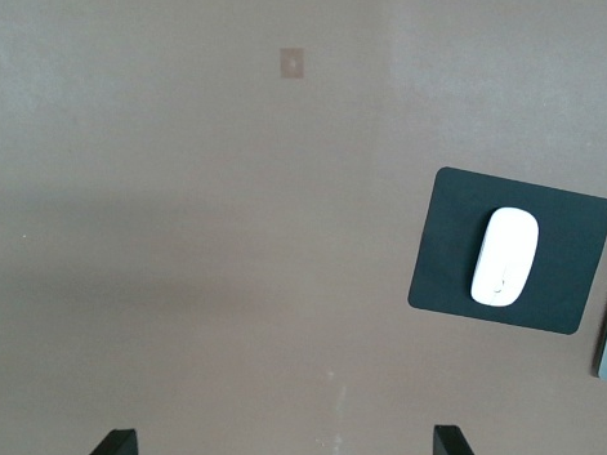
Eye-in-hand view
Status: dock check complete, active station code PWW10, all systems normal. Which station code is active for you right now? PWW10
The mouse near (505, 258) — depth in inches? Estimated at 21.1 inches.
From this vantage point, how far off is point (300, 101) in inches? 20.9 inches from the camera.
Give the depth of point (290, 298) relative to the camera. In inches, please. The depth is 22.3 inches.
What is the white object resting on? A dark mouse pad.
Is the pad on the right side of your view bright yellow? No, it's dark, almost black.
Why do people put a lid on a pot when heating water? A lid traps heat, so the water boils faster.
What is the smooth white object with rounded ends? A computer mouse.
